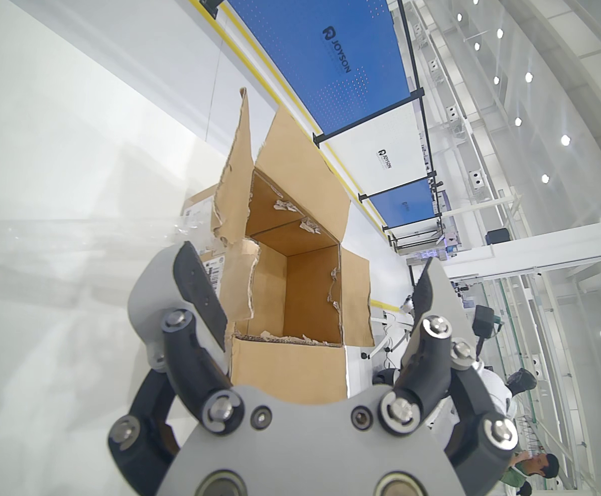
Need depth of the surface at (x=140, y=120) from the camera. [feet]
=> Maybe 1.3 ft.
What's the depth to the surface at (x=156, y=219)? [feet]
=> Roughly 1.2 ft from the viewpoint.
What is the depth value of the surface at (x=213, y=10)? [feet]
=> The surface at (x=213, y=10) sits about 5.2 ft away.
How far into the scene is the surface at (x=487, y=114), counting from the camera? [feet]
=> Its depth is about 16.7 ft.
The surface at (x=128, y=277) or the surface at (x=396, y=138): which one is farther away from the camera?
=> The farther one is the surface at (x=396, y=138).
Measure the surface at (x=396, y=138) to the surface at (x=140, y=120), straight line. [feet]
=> Somewhere around 9.3 ft.
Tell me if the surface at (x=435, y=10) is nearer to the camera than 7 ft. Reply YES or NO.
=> NO
